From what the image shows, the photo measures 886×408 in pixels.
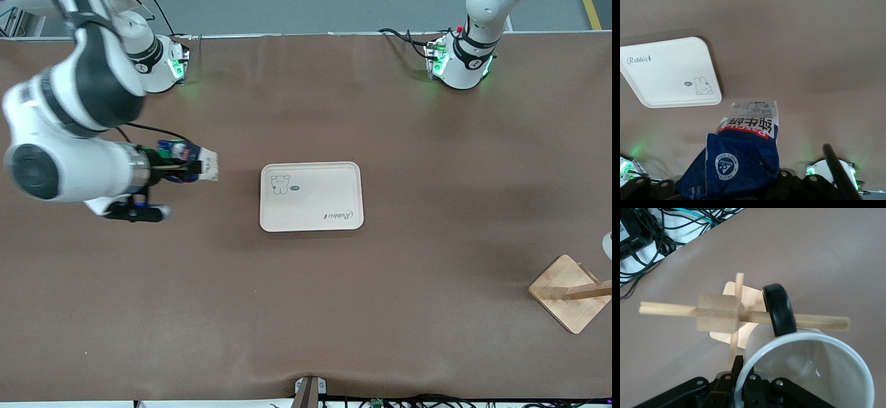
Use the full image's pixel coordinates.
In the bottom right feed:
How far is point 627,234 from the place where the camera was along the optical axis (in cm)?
42.6

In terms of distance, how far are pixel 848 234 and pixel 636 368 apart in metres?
0.70

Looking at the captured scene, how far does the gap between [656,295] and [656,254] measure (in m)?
0.11

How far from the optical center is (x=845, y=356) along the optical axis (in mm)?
130

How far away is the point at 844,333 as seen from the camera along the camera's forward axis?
439 mm

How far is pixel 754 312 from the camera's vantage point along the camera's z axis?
4.95 inches

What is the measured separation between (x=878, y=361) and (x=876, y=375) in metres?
0.04

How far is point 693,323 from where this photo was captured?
446mm

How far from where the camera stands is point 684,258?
45.6cm

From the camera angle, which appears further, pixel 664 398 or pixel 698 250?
pixel 698 250

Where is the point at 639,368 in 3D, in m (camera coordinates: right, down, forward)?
(-0.318, 0.162, 0.443)

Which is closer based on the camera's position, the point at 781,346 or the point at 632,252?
the point at 781,346

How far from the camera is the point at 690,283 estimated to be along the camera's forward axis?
452 mm

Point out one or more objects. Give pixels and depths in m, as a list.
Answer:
- rack (744, 316): 0.121 m

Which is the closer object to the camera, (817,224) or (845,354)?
(845,354)

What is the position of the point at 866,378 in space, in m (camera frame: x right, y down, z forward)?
(0.087, 0.053, 0.124)

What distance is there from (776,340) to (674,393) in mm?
75
